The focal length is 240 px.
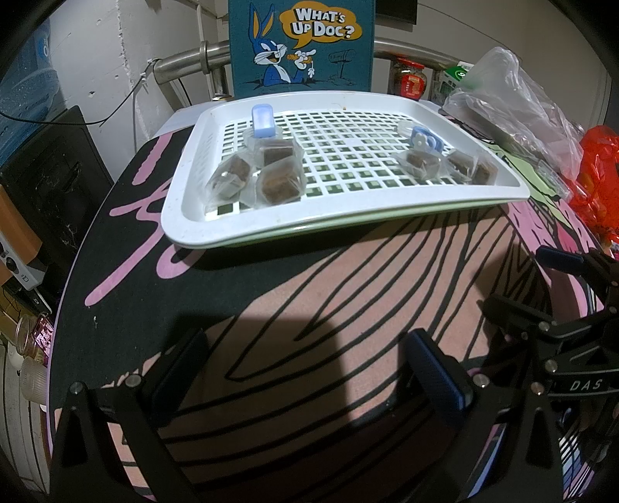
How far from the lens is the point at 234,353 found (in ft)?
0.360

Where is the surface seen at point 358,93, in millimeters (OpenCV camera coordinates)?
(76, -246, 278)

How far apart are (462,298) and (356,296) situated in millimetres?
71

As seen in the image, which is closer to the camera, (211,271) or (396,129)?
(211,271)

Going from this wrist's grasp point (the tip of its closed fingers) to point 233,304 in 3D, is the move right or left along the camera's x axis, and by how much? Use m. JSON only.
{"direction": "left", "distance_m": 0.040}

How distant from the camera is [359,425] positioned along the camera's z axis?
0.088 meters

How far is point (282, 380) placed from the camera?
0.335 ft

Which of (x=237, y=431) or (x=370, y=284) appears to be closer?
(x=237, y=431)

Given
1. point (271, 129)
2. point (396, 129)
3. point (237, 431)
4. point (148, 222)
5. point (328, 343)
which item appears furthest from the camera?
point (396, 129)

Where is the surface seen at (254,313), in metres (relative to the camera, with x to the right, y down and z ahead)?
(-0.028, 0.028, 0.123)

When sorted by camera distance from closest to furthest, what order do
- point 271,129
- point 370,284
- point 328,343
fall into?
point 328,343 → point 370,284 → point 271,129

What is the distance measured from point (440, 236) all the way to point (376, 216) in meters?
0.072

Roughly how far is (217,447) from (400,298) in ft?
0.411

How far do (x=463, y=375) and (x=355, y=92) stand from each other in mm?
358

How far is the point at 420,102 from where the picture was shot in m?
0.427

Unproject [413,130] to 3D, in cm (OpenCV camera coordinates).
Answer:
(11.4, -14.0, 20.8)

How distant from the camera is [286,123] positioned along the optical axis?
25.0 cm

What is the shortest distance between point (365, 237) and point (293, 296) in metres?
0.064

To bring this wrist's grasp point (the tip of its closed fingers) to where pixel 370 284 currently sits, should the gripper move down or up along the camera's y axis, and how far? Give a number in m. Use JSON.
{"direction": "up", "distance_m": 0.022}

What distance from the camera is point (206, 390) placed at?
9.7cm

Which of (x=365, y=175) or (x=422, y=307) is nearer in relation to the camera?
(x=422, y=307)

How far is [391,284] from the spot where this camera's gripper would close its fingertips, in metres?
0.054

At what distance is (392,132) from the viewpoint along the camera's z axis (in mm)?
242

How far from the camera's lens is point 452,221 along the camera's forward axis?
166 mm

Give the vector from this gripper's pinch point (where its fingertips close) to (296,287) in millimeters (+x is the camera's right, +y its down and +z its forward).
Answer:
(-6, -20, 3)

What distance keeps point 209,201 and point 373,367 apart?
14.8cm

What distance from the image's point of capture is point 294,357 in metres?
0.109
